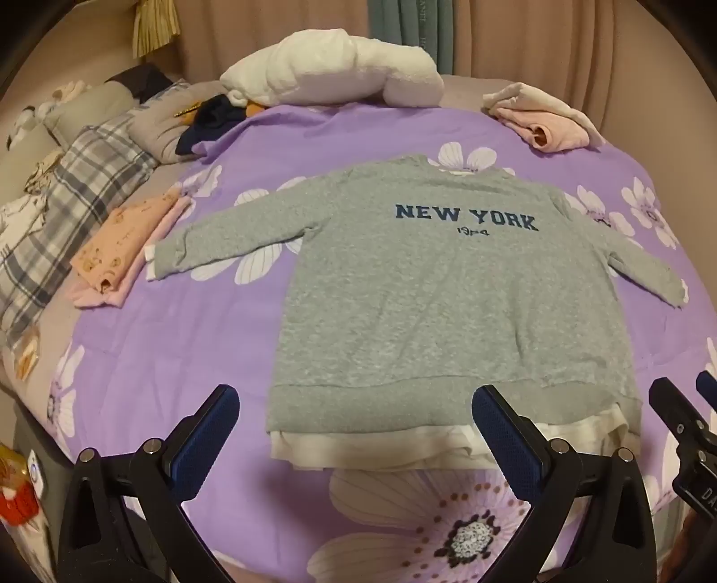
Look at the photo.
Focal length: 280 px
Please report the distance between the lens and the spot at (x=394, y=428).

approximately 7.7 inches

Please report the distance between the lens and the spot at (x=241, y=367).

approximately 9.8 inches

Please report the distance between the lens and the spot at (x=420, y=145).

approximately 19.2 inches

